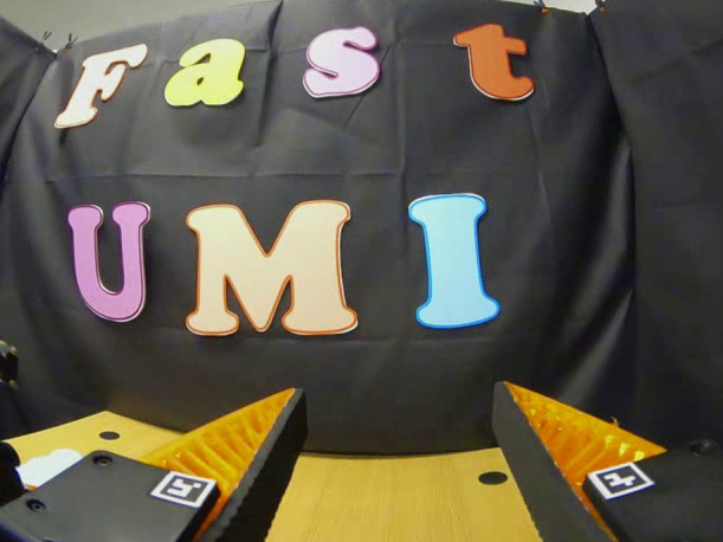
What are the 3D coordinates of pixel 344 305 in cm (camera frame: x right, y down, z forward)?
(-3.5, 8.3, 78.3)

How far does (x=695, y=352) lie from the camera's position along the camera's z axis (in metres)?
0.561

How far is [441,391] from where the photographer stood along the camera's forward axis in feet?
2.504

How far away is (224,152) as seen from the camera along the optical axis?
79.8 centimetres

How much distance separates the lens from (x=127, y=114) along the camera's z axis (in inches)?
31.67

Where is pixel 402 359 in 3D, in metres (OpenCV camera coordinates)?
(0.083, 0.210, 0.771)

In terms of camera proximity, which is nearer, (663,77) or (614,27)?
(663,77)

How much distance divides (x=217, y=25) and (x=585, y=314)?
132.6cm

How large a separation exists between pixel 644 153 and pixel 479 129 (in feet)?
1.433

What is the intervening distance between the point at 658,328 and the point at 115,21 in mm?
3470

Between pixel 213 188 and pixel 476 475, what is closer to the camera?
pixel 476 475

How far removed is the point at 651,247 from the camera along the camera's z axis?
71.1 cm

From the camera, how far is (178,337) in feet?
2.526

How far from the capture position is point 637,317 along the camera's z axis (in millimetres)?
758

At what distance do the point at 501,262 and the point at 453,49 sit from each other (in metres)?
0.633

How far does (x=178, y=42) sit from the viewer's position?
826mm

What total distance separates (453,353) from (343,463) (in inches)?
14.48

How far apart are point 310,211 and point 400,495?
680mm

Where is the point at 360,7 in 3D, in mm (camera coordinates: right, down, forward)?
(-23, -823, 819)

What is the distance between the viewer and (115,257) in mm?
778
